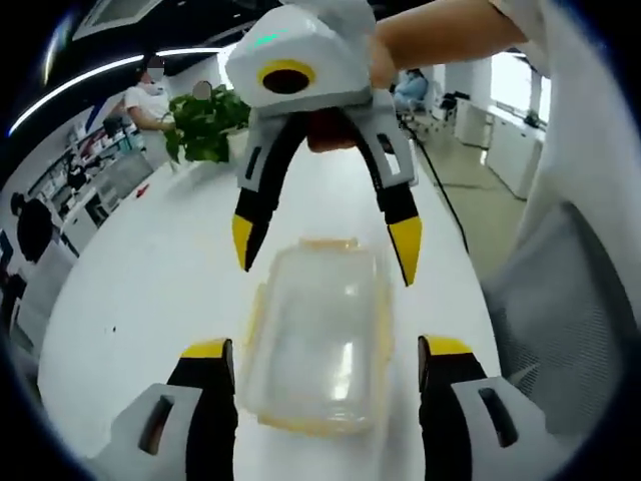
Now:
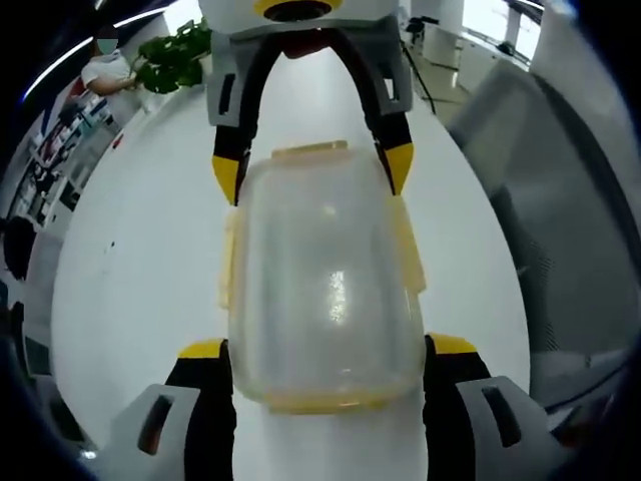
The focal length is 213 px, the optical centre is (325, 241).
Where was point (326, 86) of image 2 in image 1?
[355, 210]
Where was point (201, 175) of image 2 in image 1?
[204, 312]
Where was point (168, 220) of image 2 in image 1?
[168, 349]
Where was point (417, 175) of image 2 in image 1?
hidden
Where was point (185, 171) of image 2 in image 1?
[189, 294]
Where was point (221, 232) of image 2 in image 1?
hidden
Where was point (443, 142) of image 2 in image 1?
[474, 314]
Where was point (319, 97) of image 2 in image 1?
[345, 231]
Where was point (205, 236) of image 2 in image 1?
hidden
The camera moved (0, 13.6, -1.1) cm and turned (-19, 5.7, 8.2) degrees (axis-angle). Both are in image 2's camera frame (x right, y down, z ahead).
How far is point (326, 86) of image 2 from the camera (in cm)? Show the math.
Match in image 1: (355, 210)
Lens distortion: too large to triangulate
Depth by eye ≈ 35.0 cm
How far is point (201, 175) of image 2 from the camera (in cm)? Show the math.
Match in image 1: (204, 312)
Lens distortion: too large to triangulate
Depth by eye ≈ 26.6 cm
